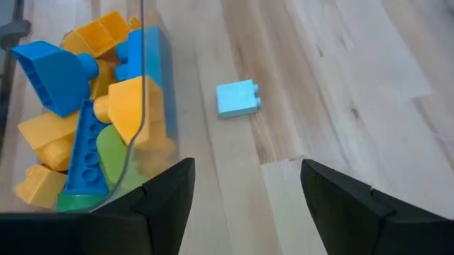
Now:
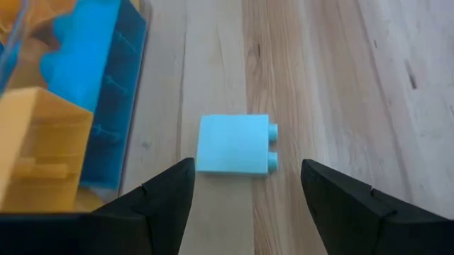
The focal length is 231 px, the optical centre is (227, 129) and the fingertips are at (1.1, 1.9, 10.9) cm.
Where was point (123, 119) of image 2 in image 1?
[170, 98]
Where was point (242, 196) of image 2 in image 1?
[245, 127]
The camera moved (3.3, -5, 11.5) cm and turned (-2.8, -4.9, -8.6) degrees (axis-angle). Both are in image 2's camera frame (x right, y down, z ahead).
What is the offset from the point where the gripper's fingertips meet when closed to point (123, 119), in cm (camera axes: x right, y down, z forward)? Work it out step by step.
Match in image 1: (170, 98)
Lens distortion: small
Without the rotation = (170, 98) rotated by (2.8, 4.9, 8.6) degrees = (196, 80)
Parallax in x = 196 − 123 = 73 px
Pixels from centre = 196 − 227 = -31 px
Depth = (focal length × move right − pixels from centre × move ahead) ÷ parallax = (231 × 3.3 − (-31) × 11.5) ÷ 73 = (762.3 − (-356.5)) ÷ 73 = 1118.8 ÷ 73 = 15.3 cm
Right of the camera = (x − centre x) × depth ÷ focal length = (123 − 227) × 15.3 ÷ 231 = -6.9 cm
Down from the camera = (y − centre y) × depth ÷ focal length = (119 − 129) × 15.3 ÷ 231 = -0.7 cm
From the fingertips = (right, down, depth) − fingertips = (-6.9, -0.7, 15.3) − (1.1, 1.9, 10.9) = (-8.0, -2.6, 4.4) cm
If I closed now, would that point be between the fingertips? no
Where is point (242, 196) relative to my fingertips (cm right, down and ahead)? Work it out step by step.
Match in image 1: (245, 127)
Lens distortion: small
Without the rotation = (245, 127) rotated by (2.8, 4.9, 8.6) degrees = (266, 120)
Parallax in y = 120 − 196 = -76 px
Pixels from centre = 120 − 129 = -9 px
Depth = (focal length × move down − pixels from centre × move ahead) ÷ parallax = (231 × (-5) − (-9) × 11.5) ÷ (-76) = (-1155 − (-103.5)) ÷ (-76) = -1051.5 ÷ (-76) = 13.8 cm
Right of the camera = (x − centre x) × depth ÷ focal length = (242 − 227) × 13.8 ÷ 231 = 0.9 cm
Down from the camera = (y − centre y) × depth ÷ focal length = (196 − 129) × 13.8 ÷ 231 = 4.0 cm
From the fingertips = (right, down, depth) − fingertips = (0.9, 4.0, 13.8) − (1.1, 1.9, 10.9) = (-0.2, 2.1, 2.9) cm
If I closed now, would that point be between the fingertips? no
